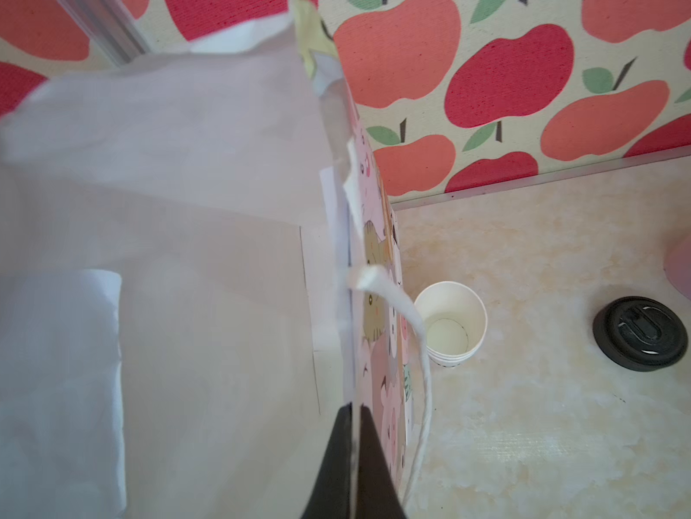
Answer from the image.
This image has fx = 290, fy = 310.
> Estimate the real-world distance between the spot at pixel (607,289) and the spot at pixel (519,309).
131 millimeters
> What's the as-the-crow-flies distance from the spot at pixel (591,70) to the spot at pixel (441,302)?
402 millimeters
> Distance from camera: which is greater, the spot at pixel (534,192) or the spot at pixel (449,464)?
the spot at pixel (534,192)
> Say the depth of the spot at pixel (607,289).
441 millimeters
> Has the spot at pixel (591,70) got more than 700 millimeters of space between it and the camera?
nope
